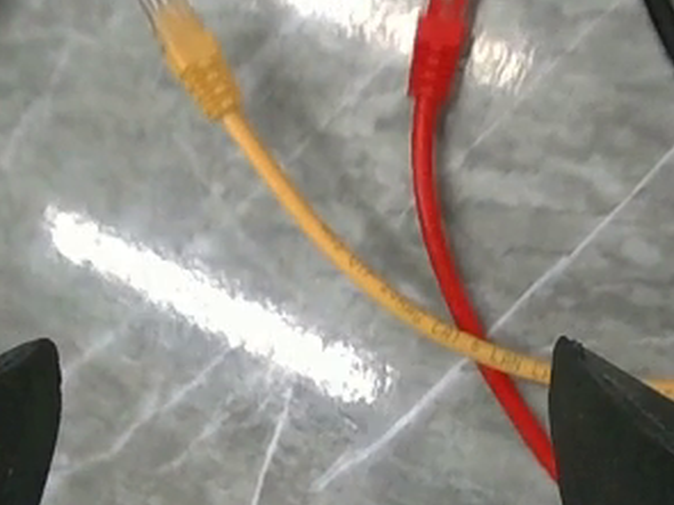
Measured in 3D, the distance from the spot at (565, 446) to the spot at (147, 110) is 186 mm.
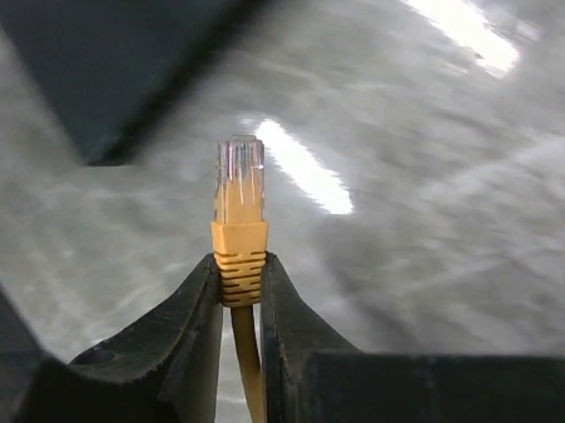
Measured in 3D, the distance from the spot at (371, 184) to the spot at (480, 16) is 64 mm.
